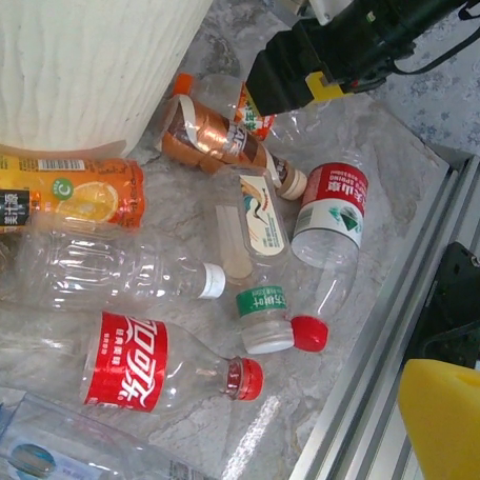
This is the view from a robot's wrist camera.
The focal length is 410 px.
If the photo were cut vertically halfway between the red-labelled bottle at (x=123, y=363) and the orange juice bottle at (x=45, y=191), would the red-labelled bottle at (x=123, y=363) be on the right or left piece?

Right.

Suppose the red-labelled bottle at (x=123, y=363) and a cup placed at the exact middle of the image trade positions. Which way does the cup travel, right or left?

Left.

